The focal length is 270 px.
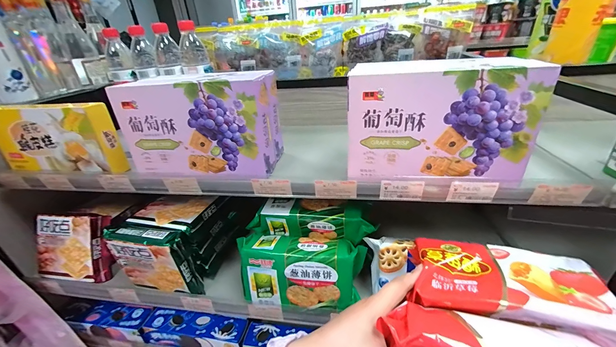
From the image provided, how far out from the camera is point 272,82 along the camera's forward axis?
1.312 feet

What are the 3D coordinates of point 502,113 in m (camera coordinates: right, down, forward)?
(0.204, -0.063, 0.279)

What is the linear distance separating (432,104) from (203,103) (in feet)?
0.899

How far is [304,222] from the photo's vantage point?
41.8 centimetres

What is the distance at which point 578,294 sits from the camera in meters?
0.242

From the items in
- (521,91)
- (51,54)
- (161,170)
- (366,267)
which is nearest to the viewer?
(521,91)

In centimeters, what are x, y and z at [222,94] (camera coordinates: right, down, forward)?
(-10.7, -9.8, 33.3)

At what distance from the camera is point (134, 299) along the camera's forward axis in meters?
0.458

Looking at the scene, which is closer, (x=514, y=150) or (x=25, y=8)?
(x=514, y=150)

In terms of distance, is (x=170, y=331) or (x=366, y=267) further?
(x=170, y=331)

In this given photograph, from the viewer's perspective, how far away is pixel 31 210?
49.7 centimetres

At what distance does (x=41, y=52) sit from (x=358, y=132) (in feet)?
2.775

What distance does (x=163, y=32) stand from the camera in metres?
0.594

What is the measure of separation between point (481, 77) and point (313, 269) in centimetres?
30.3

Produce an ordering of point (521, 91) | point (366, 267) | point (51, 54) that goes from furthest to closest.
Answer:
1. point (51, 54)
2. point (366, 267)
3. point (521, 91)

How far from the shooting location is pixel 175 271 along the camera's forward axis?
40.6cm

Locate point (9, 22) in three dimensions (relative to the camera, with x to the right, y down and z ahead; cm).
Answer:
(-64.4, -32.7, 57.4)

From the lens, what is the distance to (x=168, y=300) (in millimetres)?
447

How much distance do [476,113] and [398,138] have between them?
0.270 ft

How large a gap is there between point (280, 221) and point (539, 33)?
66.3 centimetres

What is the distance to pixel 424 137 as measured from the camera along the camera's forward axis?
306 mm

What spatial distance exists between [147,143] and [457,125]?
1.296 feet

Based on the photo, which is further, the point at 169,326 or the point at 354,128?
the point at 169,326
